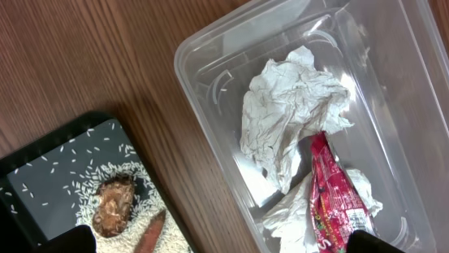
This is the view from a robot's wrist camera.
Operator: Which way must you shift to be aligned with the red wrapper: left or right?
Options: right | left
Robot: right
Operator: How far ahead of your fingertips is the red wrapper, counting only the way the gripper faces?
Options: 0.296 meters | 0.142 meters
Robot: 0.142 meters
